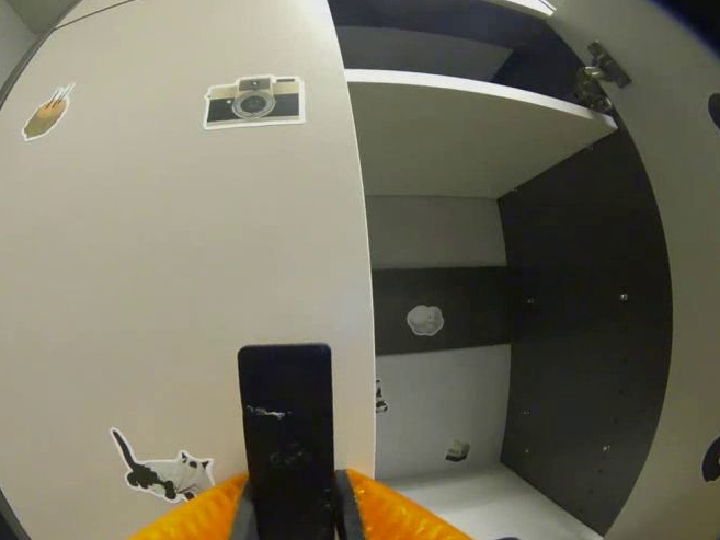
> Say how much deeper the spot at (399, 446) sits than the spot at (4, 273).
about 313 mm
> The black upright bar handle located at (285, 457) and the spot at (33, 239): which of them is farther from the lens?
the spot at (33, 239)
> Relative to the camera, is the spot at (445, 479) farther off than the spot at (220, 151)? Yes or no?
yes
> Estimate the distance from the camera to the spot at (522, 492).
about 346 mm
